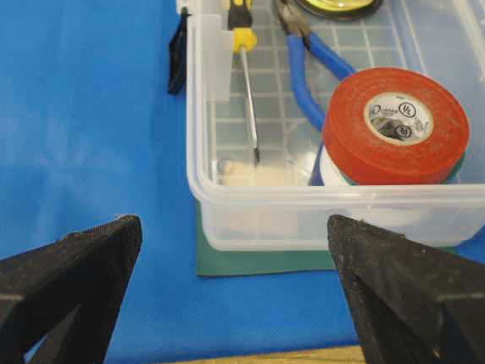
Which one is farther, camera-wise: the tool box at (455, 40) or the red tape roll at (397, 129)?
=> the tool box
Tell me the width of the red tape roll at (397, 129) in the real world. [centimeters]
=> 7.5 cm
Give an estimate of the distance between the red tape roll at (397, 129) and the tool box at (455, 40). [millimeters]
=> 122 mm
